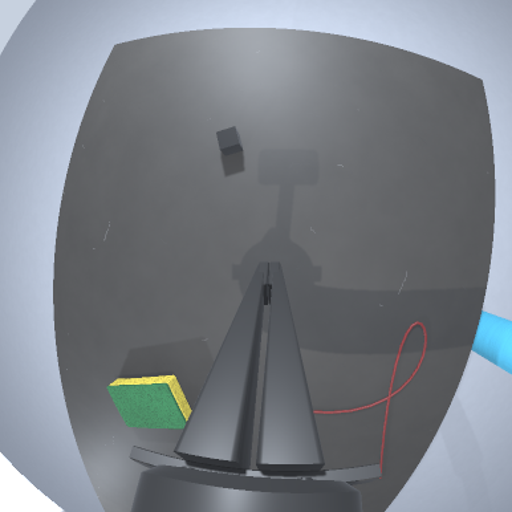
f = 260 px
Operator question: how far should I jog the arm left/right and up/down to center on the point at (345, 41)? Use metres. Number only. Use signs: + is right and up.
[+0.094, +0.209]
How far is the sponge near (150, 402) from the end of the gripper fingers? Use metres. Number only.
0.264
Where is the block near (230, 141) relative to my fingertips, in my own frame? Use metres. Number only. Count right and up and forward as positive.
[-0.051, +0.067, +0.142]
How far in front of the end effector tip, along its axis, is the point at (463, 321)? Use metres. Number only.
0.044
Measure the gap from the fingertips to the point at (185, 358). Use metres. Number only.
0.205
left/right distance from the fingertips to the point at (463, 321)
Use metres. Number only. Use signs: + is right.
+0.248
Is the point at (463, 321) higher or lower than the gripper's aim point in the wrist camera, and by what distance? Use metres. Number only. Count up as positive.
-0.119
